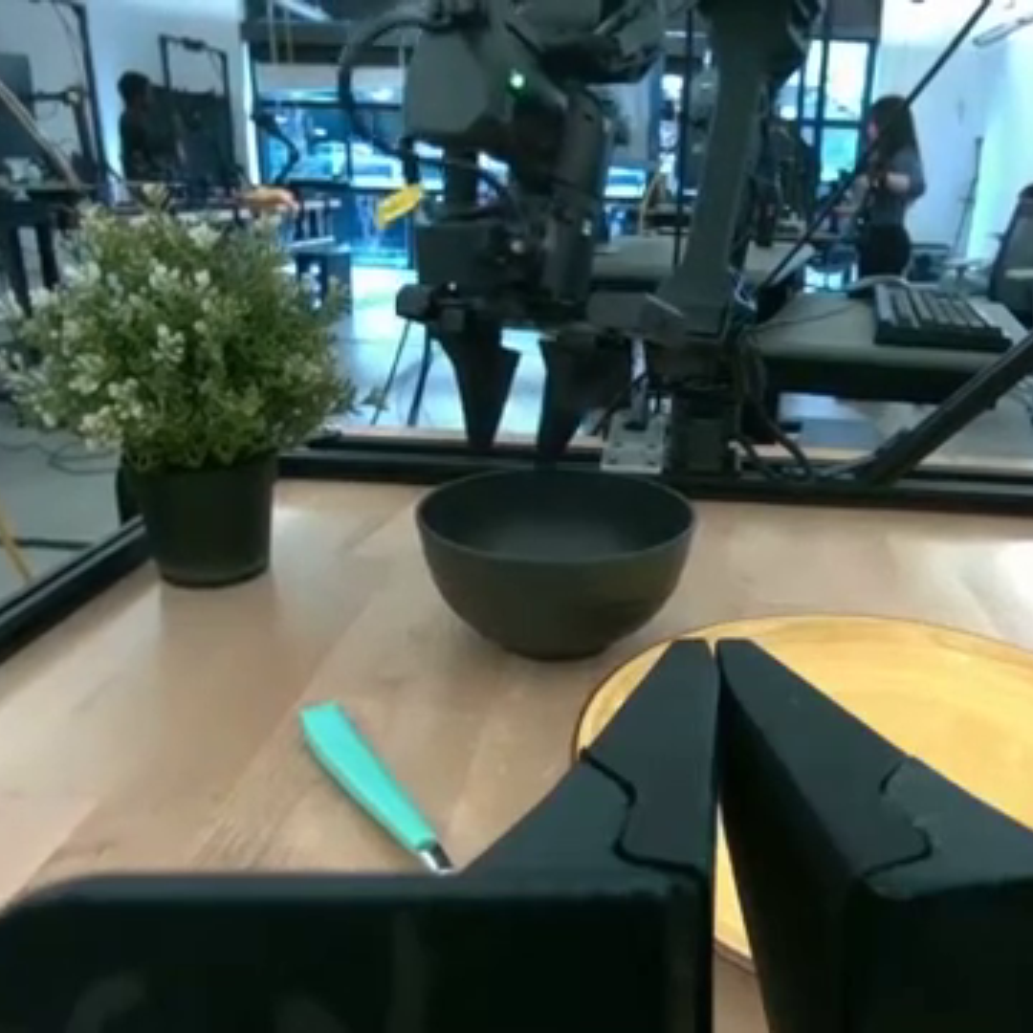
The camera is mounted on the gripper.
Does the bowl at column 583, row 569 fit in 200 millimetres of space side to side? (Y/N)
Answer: Y
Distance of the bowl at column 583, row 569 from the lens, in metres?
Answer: 0.441
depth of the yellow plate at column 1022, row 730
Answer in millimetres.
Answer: 431
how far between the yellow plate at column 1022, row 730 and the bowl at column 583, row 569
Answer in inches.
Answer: 8.6
